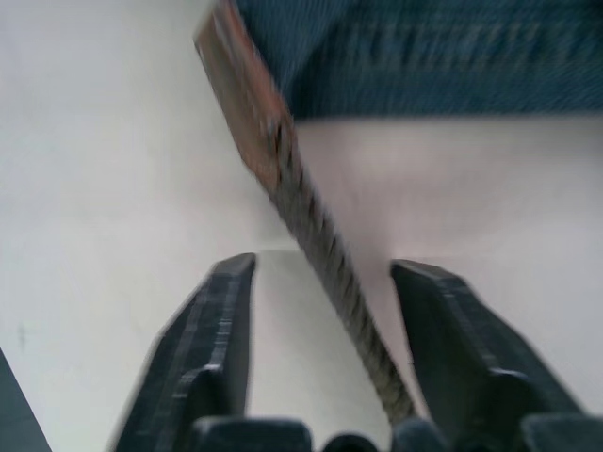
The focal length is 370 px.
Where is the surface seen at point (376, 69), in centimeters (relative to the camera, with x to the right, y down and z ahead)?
(1.9, -3.9, 9.2)

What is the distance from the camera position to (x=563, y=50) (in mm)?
87

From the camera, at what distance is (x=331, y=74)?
0.302ft

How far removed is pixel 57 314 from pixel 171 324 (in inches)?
3.32

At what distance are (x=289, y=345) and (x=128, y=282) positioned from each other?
0.055 m

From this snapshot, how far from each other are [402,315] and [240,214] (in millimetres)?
52

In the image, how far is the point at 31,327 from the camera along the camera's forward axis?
0.127m

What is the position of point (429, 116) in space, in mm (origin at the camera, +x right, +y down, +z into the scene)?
(33, -28, 95)

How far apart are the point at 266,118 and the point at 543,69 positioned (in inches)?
2.72

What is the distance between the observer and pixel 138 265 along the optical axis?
4.57 inches

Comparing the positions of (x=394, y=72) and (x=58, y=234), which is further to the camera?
(x=58, y=234)

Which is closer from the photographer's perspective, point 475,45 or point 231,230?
point 475,45

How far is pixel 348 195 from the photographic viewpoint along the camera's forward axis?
101 mm

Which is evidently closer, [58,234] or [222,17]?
[222,17]

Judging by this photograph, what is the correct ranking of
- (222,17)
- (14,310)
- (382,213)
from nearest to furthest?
(222,17)
(382,213)
(14,310)

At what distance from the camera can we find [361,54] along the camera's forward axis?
9.0 centimetres

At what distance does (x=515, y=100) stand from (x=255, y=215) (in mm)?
74

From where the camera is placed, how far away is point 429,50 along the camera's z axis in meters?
0.090

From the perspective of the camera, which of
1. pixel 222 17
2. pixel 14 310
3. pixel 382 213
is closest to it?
pixel 222 17

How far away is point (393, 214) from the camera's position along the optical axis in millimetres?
101

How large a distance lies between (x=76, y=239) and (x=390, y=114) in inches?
4.02

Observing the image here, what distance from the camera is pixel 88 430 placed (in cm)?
13.6

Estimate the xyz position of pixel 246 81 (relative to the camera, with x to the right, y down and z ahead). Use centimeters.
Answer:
(-1.1, -2.9, 7.6)
